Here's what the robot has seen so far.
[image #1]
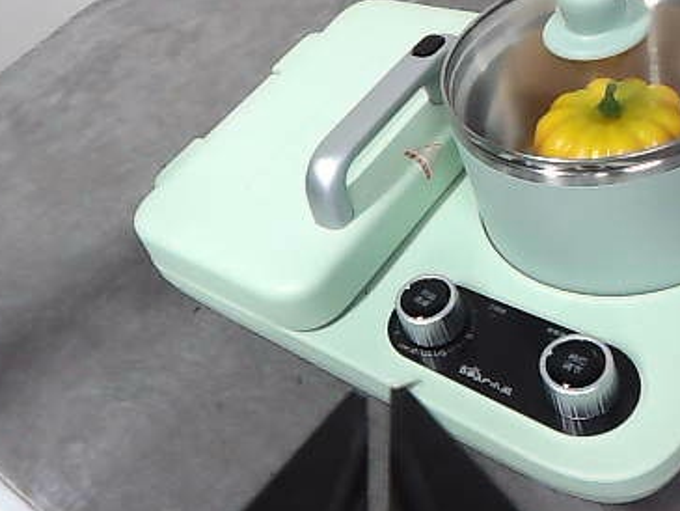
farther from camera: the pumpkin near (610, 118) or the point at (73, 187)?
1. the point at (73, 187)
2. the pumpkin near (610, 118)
1
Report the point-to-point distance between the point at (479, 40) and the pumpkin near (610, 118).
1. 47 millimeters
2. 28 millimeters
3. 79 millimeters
3
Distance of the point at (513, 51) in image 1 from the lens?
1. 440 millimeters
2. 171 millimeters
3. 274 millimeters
1
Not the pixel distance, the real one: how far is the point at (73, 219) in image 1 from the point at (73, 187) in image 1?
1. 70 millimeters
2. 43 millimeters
2
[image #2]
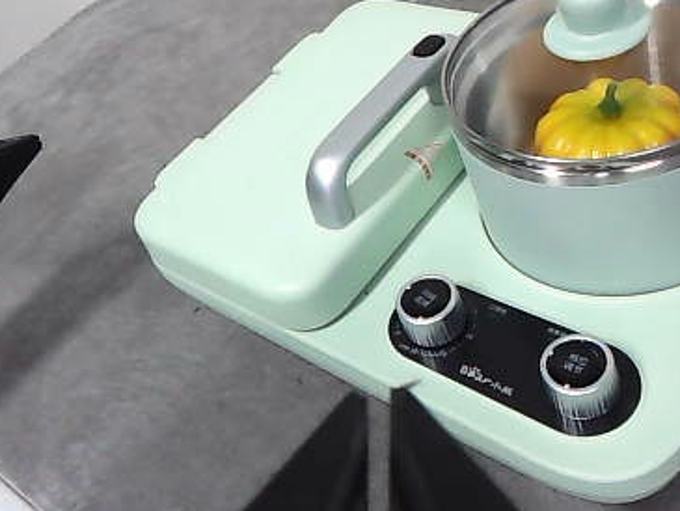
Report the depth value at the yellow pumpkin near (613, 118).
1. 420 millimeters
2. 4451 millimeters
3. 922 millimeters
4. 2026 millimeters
1
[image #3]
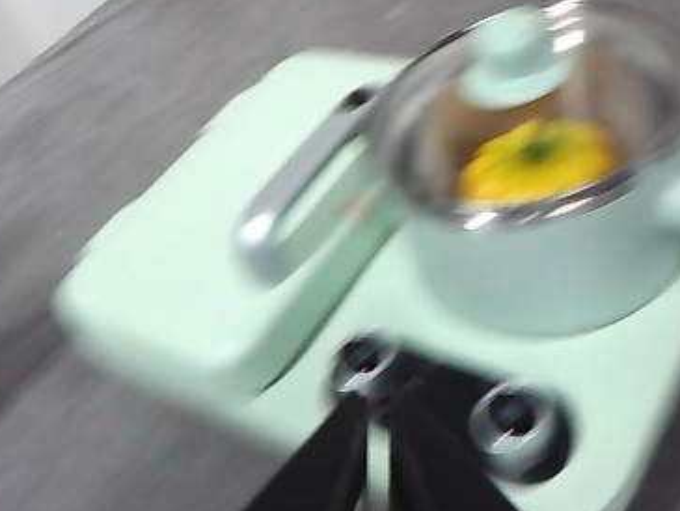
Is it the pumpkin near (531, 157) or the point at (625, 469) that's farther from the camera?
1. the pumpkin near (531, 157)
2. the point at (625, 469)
1
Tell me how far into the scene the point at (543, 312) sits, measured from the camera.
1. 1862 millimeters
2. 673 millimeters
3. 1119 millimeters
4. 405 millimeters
4
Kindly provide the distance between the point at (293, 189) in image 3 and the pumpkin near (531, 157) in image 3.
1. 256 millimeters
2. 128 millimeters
2
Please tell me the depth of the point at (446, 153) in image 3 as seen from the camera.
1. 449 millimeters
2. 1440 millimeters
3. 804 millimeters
1
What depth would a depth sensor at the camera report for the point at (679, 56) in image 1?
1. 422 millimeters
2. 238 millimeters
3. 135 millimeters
1
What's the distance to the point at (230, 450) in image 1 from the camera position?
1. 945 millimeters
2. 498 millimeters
2
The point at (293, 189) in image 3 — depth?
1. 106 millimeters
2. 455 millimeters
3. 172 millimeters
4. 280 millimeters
2
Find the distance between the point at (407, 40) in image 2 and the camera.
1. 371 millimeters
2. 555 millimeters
2
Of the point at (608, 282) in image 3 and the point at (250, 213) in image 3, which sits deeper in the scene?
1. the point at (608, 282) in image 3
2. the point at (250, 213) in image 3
2
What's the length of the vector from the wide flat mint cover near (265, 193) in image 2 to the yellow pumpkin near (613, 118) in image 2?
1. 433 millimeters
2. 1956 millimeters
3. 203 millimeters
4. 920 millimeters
3
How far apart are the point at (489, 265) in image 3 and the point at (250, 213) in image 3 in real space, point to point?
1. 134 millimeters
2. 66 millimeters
1
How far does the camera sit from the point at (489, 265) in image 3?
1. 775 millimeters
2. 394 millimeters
2
